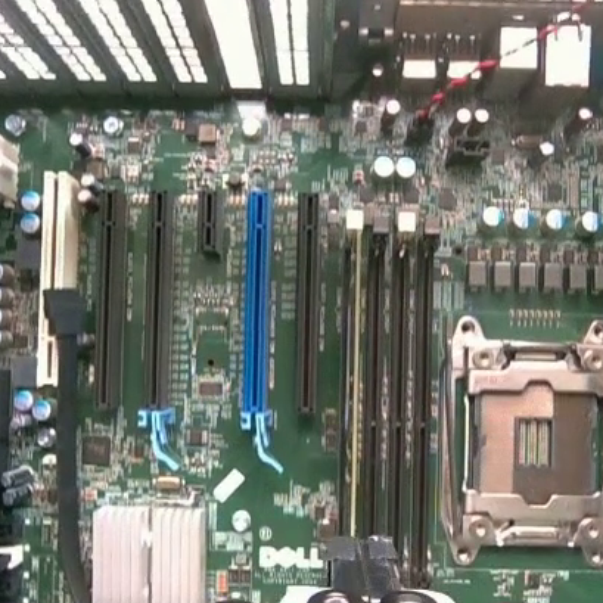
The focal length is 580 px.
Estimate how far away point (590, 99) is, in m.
0.247
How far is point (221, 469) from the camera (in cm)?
24.3
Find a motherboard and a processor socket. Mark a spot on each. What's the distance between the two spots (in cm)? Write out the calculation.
Motherboard: at (361, 305), depth ≈ 24.1 cm
Processor socket: at (532, 460), depth ≈ 24.0 cm
Offset across the image ≈ 9.6 cm
Depth offset = 24.1 - 24.0 = 0.1 cm
Total distance = √(offset across the image² + depth offset²) = √(9.6² + 0.1²) = 9.6 cm
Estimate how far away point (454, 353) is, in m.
0.243
